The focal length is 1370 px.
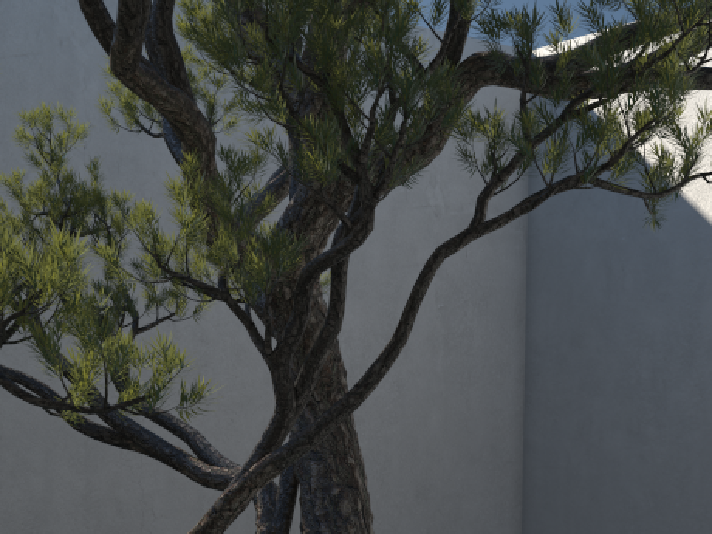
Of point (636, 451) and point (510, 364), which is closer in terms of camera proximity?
point (636, 451)

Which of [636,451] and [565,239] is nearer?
[636,451]

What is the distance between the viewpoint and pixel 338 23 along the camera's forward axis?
72.3 inches

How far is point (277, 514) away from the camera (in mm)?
2522

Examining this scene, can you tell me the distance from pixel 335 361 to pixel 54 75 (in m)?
3.17

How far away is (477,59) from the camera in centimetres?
223

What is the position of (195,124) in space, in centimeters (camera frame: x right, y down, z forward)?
(-25, -22, 219)

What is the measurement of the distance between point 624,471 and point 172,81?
4.31 metres

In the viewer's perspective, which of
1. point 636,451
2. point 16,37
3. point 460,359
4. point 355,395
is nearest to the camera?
point 355,395

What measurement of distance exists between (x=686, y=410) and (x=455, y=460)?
1.14m

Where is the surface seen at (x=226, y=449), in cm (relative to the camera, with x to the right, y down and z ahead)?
(-54, 76, 567)

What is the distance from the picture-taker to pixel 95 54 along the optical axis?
5.47 metres

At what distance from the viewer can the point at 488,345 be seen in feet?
21.5

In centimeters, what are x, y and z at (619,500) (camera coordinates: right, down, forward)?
(119, 105, 609)

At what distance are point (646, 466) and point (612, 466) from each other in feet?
0.67

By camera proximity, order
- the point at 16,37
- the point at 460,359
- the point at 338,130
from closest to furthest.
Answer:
the point at 338,130 → the point at 16,37 → the point at 460,359

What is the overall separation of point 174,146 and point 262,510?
757 millimetres

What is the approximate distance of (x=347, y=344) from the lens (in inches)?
239

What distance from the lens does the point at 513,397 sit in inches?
261

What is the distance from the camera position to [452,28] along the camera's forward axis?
1984mm

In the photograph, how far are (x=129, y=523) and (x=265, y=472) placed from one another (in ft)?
11.8

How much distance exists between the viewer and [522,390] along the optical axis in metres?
6.66
